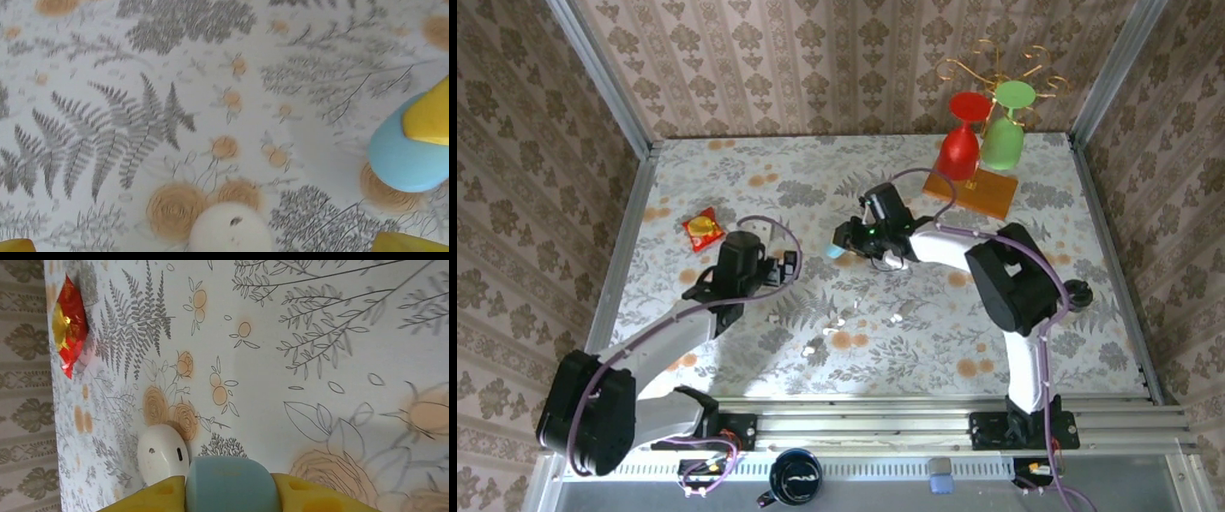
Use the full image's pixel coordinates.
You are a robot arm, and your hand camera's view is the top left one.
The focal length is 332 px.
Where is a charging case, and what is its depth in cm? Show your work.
Location: (230, 244)
Edges: (189, 237), (272, 251)
Apparent size = sqrt((272 - 189)**2 + (251 - 237)**2) = 84 px
Real size ~ 4.8 cm
Depth = focal length * real size / apparent size = 332 * 4.8 / 84 = 19.0 cm
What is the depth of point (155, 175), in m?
0.23
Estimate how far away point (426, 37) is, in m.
0.30
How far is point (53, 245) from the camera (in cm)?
20.7
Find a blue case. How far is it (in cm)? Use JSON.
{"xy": [406, 160], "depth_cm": 17.8}
